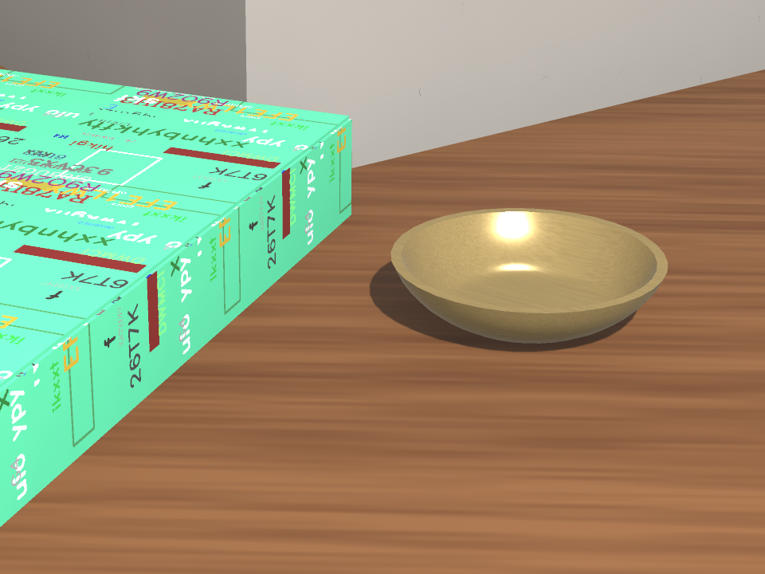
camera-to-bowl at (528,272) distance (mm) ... 570
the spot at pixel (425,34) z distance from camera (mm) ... 666
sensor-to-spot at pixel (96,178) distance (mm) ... 555
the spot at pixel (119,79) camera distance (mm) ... 695
